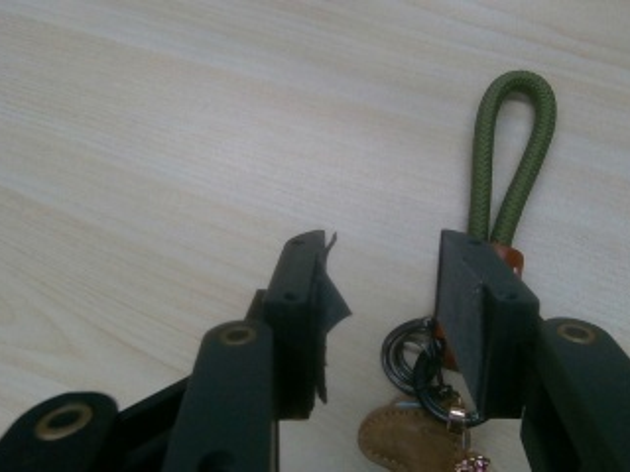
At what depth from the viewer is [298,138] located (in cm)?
16.9

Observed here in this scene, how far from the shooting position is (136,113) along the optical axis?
0.19 metres

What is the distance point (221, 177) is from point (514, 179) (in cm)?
11.0

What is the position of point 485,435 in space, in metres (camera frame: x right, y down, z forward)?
(0.053, 0.063, 0.129)

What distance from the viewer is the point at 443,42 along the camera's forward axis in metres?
0.17

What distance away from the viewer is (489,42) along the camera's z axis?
0.527ft

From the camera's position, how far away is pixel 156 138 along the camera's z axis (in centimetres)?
18.4

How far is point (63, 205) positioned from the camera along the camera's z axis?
0.18m

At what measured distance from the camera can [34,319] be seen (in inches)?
6.92

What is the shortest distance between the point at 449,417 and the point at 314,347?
0.235 ft

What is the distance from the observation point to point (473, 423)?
0.12 metres

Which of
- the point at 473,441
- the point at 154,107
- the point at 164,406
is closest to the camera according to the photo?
the point at 164,406

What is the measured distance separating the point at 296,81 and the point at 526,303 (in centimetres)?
13.6

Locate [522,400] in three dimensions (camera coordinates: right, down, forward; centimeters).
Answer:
(3.6, 2.9, 7.2)

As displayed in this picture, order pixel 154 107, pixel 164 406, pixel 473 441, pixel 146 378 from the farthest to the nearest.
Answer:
pixel 154 107
pixel 146 378
pixel 473 441
pixel 164 406

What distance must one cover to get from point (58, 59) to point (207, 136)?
0.296ft

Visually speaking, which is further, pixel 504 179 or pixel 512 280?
pixel 504 179

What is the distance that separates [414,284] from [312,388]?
78 millimetres

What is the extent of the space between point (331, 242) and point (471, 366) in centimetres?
8.3

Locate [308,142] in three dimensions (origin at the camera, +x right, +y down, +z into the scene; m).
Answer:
(-0.002, -0.037, 0.168)

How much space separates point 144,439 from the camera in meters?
0.06

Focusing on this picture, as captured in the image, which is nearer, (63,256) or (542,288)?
(542,288)
